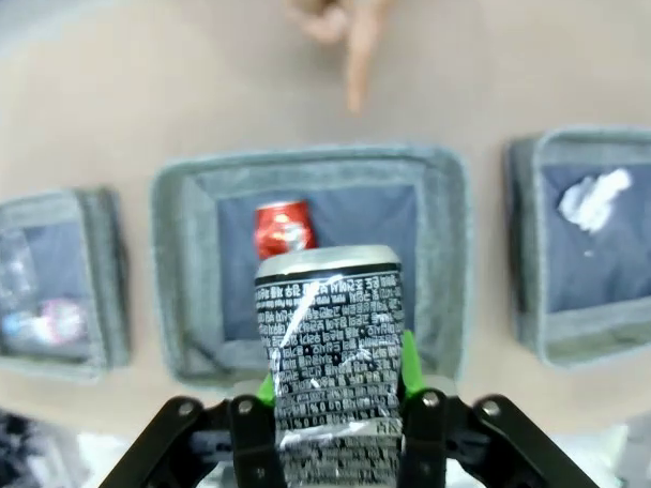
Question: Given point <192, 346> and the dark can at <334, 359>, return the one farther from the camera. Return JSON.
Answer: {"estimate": "point <192, 346>"}

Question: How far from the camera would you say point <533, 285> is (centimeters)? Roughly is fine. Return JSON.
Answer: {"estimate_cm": 32}

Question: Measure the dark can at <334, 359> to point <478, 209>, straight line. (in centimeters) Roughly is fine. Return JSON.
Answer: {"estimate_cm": 32}

